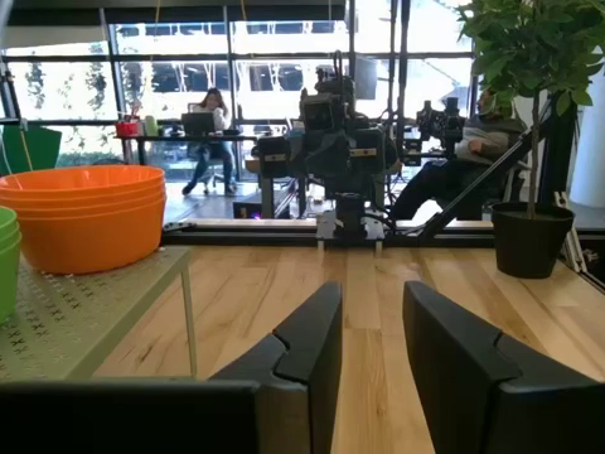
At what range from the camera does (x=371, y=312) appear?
52.3 cm

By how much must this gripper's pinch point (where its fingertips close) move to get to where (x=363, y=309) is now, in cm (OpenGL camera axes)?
(6.1, -8.8, -42.3)

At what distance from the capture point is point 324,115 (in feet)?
1.962

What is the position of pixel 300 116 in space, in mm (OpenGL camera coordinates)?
(-2, 167, -625)

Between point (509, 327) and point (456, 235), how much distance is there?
1.041 feet

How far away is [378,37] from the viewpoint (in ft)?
12.227

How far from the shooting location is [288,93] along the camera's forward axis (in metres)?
4.136

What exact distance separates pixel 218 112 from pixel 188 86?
1.470 feet

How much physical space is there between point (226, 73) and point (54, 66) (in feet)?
5.817

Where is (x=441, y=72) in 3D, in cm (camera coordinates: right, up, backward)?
(126.2, 139.8, -360.1)

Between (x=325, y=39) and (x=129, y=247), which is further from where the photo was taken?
(x=325, y=39)

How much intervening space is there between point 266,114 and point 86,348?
13.665 feet

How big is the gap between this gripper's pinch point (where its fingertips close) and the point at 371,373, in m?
0.323

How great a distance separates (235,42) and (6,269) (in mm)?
4319

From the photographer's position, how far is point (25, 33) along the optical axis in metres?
4.366

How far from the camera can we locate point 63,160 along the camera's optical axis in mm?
4564

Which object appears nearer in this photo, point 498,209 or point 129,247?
point 129,247

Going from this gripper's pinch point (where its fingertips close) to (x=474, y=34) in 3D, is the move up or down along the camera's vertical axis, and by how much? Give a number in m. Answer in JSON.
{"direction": "up", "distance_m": 0.278}

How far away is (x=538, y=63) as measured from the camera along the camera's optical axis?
0.507m

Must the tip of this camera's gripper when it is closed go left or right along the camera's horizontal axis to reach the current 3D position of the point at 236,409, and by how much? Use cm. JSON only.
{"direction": "left", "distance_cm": 2.6}

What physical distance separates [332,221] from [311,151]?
0.740 ft

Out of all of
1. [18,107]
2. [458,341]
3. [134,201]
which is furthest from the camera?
[18,107]

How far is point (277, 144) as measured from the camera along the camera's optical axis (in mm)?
617

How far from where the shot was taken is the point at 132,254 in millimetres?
324

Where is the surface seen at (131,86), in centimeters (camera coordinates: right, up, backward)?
(-173.2, 143.4, -432.6)

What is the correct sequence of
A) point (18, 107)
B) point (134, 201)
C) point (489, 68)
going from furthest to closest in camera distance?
point (18, 107)
point (489, 68)
point (134, 201)

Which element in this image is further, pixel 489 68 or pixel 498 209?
pixel 498 209
